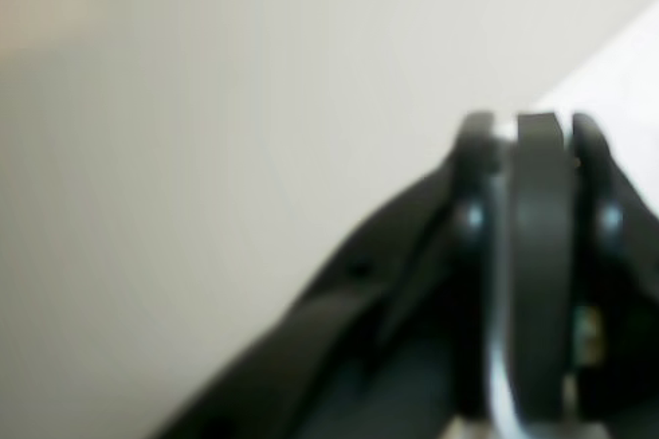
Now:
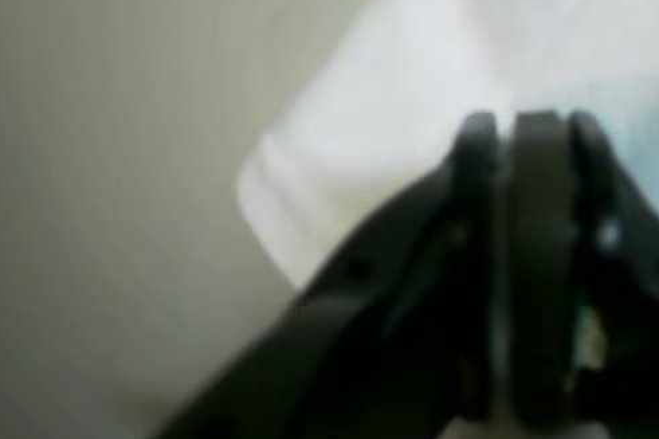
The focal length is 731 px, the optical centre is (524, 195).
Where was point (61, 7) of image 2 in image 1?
[287, 29]
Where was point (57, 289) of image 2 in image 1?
[146, 266]
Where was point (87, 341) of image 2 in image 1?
[154, 321]
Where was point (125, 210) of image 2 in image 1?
[264, 198]
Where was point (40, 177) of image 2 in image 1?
[186, 162]
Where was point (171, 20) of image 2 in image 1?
[389, 52]
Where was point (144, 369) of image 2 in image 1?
[205, 353]
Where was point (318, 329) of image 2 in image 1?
on the gripper
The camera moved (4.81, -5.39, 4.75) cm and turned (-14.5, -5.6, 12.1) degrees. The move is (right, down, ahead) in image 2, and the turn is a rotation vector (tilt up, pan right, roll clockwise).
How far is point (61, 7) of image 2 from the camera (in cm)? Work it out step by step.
Same point in image 1: (287, 29)
Lens distortion: small
With the camera's turn undone = (287, 29) rotated by (14.5, 5.6, -12.1) degrees = (296, -121)
Parallax in x = 296 - 61 = 235 px
Pixels from centre = 296 - 524 = -228 px
Depth = (focal length * move right - pixels from centre * move ahead) / parallax = (731 * 4.81 - (-228) * 4.75) / 235 = (3516.11 - (-1083)) / 235 = 4599.11 / 235 = 19.6 cm
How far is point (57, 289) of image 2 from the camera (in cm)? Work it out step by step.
Same point in image 1: (146, 266)
Lens distortion: small
With the camera's turn undone = (146, 266) rotated by (14.5, 5.6, -12.1) degrees = (237, 149)
Parallax in x = 237 - 57 = 180 px
Pixels from centre = 237 - 524 = -287 px
Depth = (focal length * move right - pixels from centre * move ahead) / parallax = (731 * 4.81 - (-287) * 4.75) / 180 = (3516.11 - (-1363.25)) / 180 = 4879.36 / 180 = 27.1 cm
